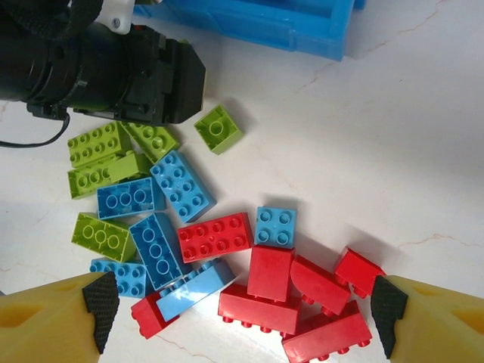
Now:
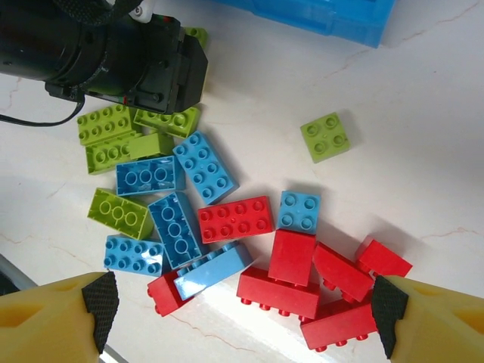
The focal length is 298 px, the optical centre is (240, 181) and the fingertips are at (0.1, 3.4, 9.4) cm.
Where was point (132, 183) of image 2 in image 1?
[113, 206]
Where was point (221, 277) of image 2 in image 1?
[202, 296]
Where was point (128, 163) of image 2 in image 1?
[109, 187]
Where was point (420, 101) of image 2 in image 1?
[388, 110]
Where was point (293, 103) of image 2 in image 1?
[266, 119]
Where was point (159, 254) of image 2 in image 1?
[141, 276]
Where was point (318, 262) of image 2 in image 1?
[295, 276]
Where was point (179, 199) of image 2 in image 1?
[158, 219]
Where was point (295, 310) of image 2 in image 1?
[275, 326]
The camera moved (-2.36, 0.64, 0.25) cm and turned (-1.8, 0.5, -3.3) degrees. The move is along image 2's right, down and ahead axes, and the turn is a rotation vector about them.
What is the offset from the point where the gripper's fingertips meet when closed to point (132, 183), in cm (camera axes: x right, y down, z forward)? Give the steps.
Match in image 1: (113, 206)
Lens distortion: small
Without the rotation = (113, 206) rotated by (1.8, -0.5, 3.3) degrees = (109, 189)
Disparity in x = 109 − 132 = -23 px
Pixels from centre = 109 − 240 = -131 px
Depth = (focal length × move right − pixels from centre × move ahead) ÷ disparity = (298 × (-2.36) − (-131) × 0.25) ÷ (-23) = (-703.28 − (-32.75)) ÷ (-23) = -670.53 ÷ (-23) = 29.2 cm
Right of the camera = (x − centre x) × depth ÷ focal length = (132 − 240) × 29.2 ÷ 298 = -10.6 cm
Down from the camera = (y − centre y) × depth ÷ focal length = (183 − 181) × 29.2 ÷ 298 = 0.2 cm
Offset = (right, down, depth) − fingertips = (-10.6, 0.2, 29.2) − (0.1, 3.4, 9.4) = (-10.7, -3.2, 19.8) cm
Is that point where the fingertips would close? no
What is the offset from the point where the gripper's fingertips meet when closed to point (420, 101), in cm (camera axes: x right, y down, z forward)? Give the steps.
Match in image 1: (388, 110)
Lens distortion: small
Without the rotation = (388, 110) rotated by (1.8, -0.5, 3.3) degrees = (390, 109)
Disparity in x = 390 − 420 = -30 px
Pixels from centre = 390 − 240 = 150 px
Depth = (focal length × move right − pixels from centre × move ahead) ÷ disparity = (298 × (-2.36) − 150 × 0.25) ÷ (-30) = (-703.28 − 37.5) ÷ (-30) = -740.78 ÷ (-30) = 24.7 cm
Right of the camera ≈ 15.1 cm
Down from the camera ≈ -6.7 cm
Offset = (right, down, depth) − fingertips = (15.1, -6.7, 24.7) − (0.1, 3.4, 9.4) = (15.0, -10.1, 15.3) cm
Is that point where the fingertips would close? no
